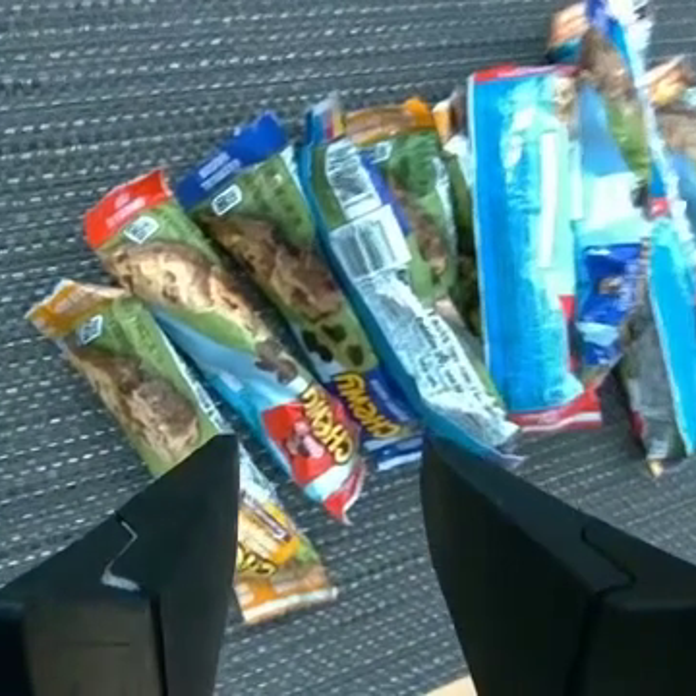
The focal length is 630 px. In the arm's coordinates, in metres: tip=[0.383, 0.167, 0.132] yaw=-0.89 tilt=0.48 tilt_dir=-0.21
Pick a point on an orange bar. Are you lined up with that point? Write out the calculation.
Orange bar: pixel (136, 389)
Spot straight below the gripper: (194, 400)
Gap right in the picture ≈ -0.020 m
Gap up in the picture ≈ 0.004 m
Picture right, in the arm's axes = (cos(yaw), sin(yaw)) = (cos(-0.89), sin(-0.89)) = (0.629, -0.777)
Picture up, in the arm's axes = (-sin(yaw), cos(yaw)) = (0.777, 0.629)
Move = gap right * picture right + gap up * picture up = -0.020 * (0.629, -0.777) + 0.004 * (0.777, 0.629) = (-0.009, 0.018) m
Goal = tip + move = (0.383, 0.167) + (-0.009, 0.018) = (0.374, 0.185) m
Length of the move = sqrt((-0.009)^2 + 0.018^2) = 0.02012 m
Lined up (within 0.02 m)? 0.02012 >= 0.02, so no
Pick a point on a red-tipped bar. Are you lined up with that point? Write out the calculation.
Red-tipped bar: pixel (231, 341)
Spot straight below the gripper: (194, 400)
Gap right in the picture ≈ 0.010 m
Gap up in the picture ≈ 0.019 m
Picture right, in the arm's axes = (cos(yaw), sin(yaw)) = (cos(-0.89), sin(-0.89)) = (0.629, -0.777)
Picture up, in the arm's axes = (-sin(yaw), cos(yaw)) = (0.777, 0.629)
Move = gap right * picture right + gap up * picture up = 0.010 * (0.629, -0.777) + 0.019 * (0.777, 0.629) = (0.021, 0.004) m
Goal = tip + move = (0.383, 0.167) + (0.021, 0.004) = (0.404, 0.171) m
Length of the move = sqrt(0.021^2 + 0.004^2) = 0.021 m
Lined up (within 0.02 m)? 0.021 >= 0.02, so no
